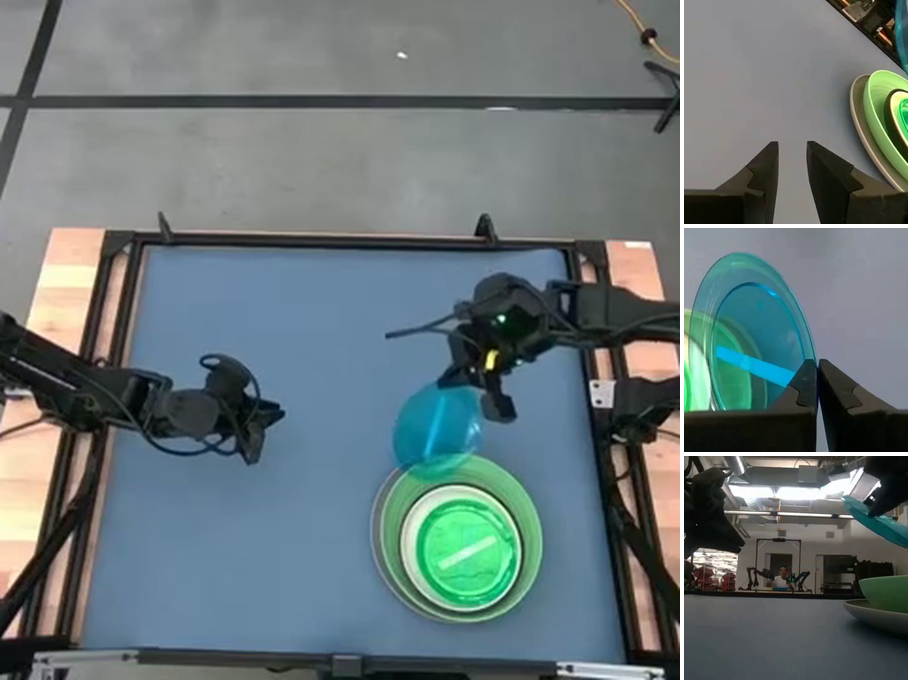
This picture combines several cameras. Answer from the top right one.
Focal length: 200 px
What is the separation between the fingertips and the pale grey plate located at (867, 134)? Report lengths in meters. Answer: 0.21 meters
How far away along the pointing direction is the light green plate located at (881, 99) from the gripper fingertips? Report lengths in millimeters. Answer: 240 millimeters
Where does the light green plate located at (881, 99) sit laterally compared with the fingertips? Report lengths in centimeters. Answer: right by 18 centimeters
